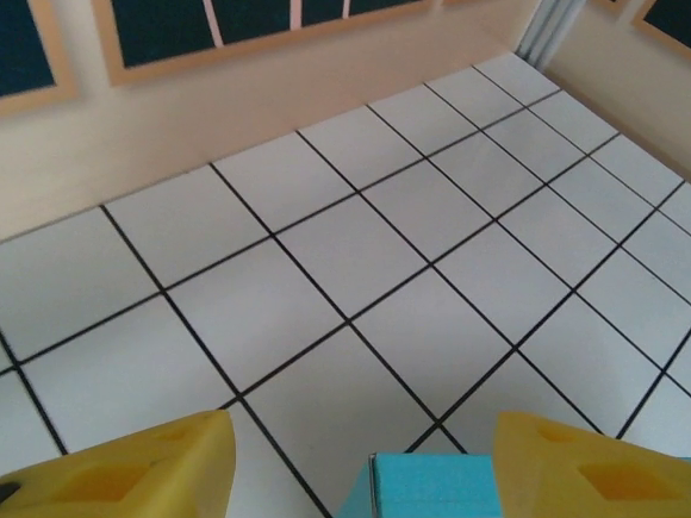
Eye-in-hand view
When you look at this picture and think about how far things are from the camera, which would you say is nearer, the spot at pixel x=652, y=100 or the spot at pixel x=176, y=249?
spot at pixel x=176, y=249
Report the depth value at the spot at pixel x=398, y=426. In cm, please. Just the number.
32.9
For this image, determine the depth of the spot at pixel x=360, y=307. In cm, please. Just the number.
37.9
